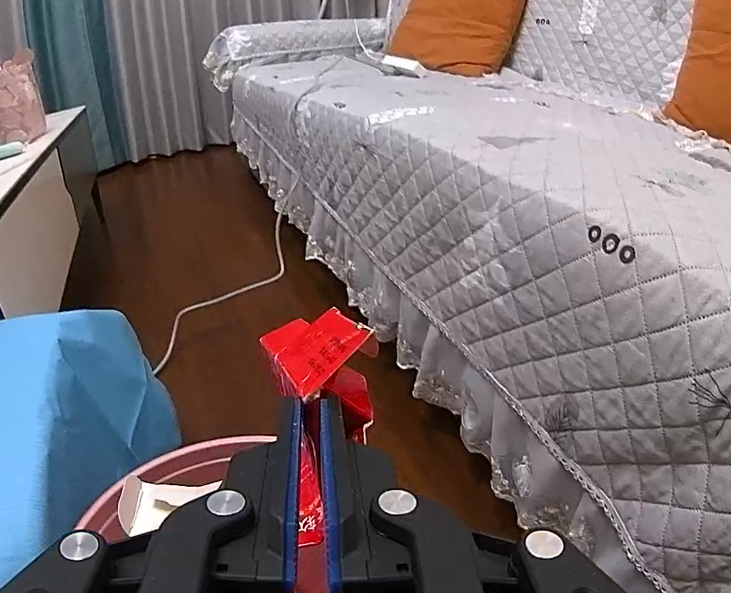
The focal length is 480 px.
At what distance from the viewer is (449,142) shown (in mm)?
533

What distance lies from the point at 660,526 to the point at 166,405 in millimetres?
558

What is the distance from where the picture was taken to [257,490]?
85 mm

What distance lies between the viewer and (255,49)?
152.3 centimetres

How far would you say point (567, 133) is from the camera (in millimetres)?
568

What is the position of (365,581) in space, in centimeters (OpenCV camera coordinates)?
(0.1, 4.5, 6.6)

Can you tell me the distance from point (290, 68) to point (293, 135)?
24.54 inches

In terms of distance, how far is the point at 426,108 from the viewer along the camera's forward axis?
2.269ft

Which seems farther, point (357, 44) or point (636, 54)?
point (357, 44)

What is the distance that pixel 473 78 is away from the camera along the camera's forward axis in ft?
3.62

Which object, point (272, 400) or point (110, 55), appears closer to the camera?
point (272, 400)

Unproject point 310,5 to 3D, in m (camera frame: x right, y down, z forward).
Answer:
(-0.233, -1.439, 2.011)

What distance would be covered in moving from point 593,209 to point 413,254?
0.29 metres

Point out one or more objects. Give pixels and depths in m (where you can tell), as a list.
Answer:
- pink bin [170,478]
- grey sofa [579,209]: 0.365 m
- white cabinet [1,209]: 0.442 m
- flattened red carton [317,363]: 0.142 m

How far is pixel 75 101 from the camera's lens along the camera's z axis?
168.7 cm

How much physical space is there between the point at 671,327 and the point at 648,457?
0.11 metres

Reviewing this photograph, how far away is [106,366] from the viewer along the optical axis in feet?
1.44
